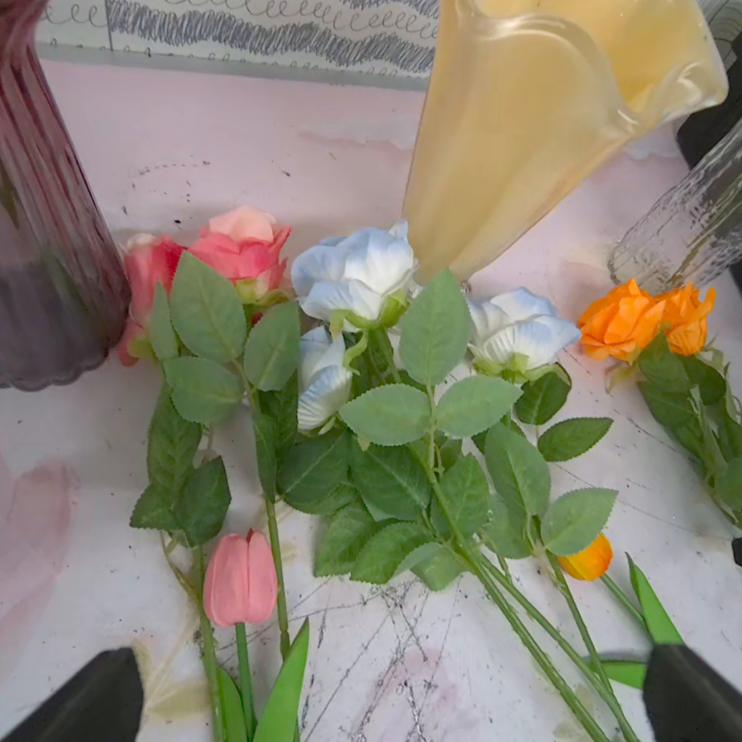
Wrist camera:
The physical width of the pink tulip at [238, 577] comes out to 3.5cm.
